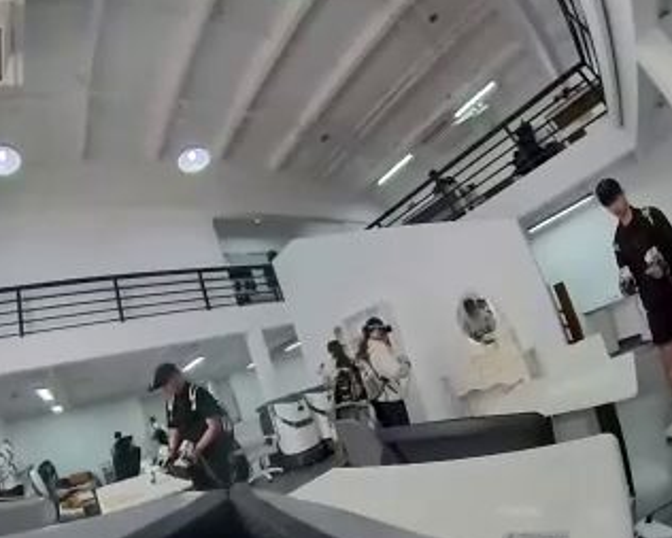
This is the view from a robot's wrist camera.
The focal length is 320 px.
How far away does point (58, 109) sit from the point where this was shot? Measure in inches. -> 129.1 in.
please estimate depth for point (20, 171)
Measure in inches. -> 138.1 in.
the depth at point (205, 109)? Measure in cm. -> 492.8 cm.
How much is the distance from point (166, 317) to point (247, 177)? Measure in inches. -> 136.1 in.
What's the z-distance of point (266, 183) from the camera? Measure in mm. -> 6627 mm.
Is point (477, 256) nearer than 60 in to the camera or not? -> No.
